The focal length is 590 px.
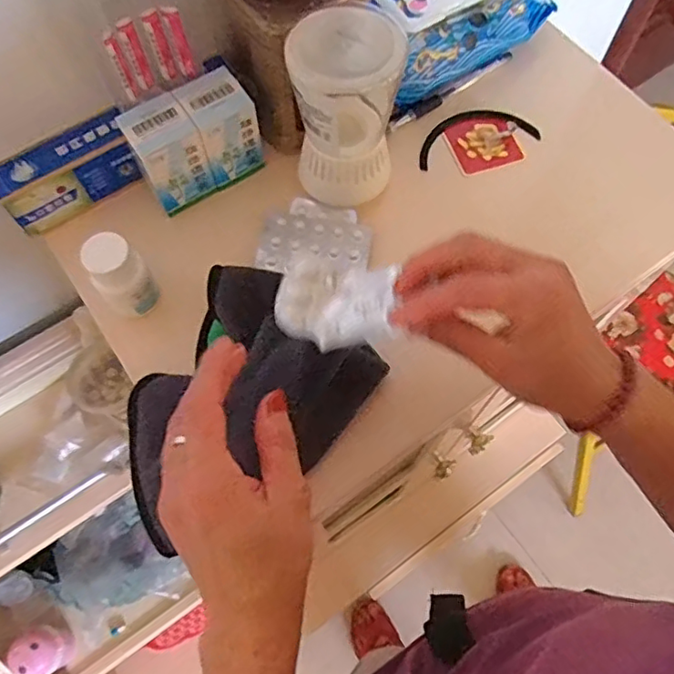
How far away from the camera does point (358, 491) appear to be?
2.657 ft

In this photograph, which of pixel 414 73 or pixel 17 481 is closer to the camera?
pixel 414 73

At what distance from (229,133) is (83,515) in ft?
1.388

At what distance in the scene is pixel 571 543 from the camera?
1.201 m

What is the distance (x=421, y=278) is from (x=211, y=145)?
21.4 centimetres

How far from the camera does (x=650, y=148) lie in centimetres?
52.6

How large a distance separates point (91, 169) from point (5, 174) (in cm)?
5.8

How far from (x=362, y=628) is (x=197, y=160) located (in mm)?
1017

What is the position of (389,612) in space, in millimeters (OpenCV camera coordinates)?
(106, 556, 1182)

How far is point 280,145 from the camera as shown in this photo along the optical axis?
1.588 feet

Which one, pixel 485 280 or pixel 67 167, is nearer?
pixel 485 280

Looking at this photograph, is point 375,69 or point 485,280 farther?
point 375,69

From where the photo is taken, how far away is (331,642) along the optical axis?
1.159m

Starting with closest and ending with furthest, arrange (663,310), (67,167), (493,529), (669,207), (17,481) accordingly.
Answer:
(67,167), (669,207), (17,481), (663,310), (493,529)

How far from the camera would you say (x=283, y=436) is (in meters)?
0.289

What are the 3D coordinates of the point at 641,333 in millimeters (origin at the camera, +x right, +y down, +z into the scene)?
(550, -6, 1057)

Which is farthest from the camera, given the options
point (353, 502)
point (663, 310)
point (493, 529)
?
point (493, 529)

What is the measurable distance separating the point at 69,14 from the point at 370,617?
112.7 cm

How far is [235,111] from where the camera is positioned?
417 millimetres

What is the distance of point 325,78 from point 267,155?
0.134 metres

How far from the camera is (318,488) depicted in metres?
0.794

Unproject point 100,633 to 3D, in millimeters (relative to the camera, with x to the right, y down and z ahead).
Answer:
(-278, 348, 688)

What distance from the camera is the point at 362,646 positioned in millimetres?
1141
